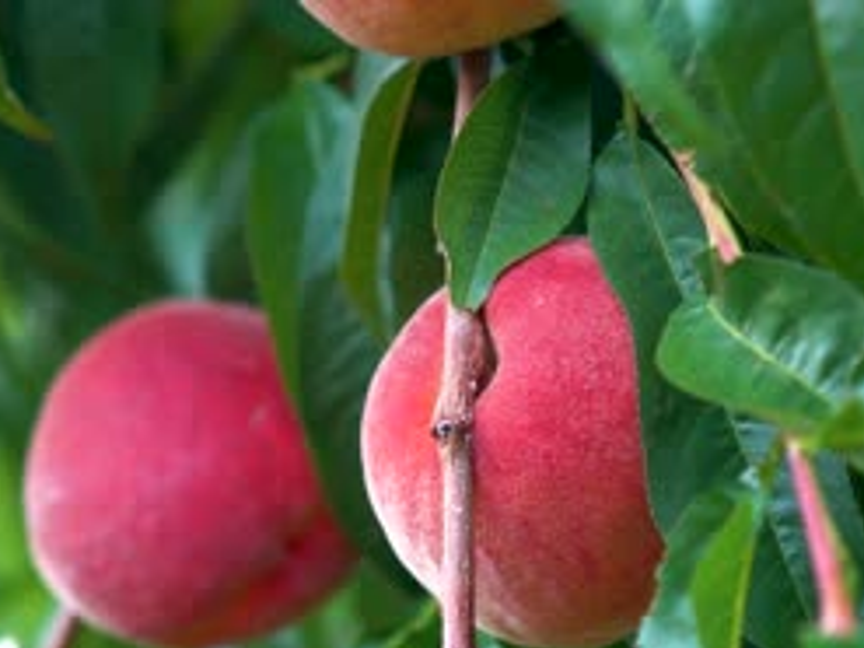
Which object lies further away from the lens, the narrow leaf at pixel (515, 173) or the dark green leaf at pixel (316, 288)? The dark green leaf, I'd say.
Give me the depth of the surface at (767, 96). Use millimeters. The depth is 588 millimeters.
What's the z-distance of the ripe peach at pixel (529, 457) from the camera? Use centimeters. Depth: 67.6 centimeters.
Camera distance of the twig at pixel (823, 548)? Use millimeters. I'd say 561 millimeters.
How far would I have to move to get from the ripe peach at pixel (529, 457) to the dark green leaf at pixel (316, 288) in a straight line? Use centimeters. Looks like 15.3 centimeters.
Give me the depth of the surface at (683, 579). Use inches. Roughly 23.7 inches.
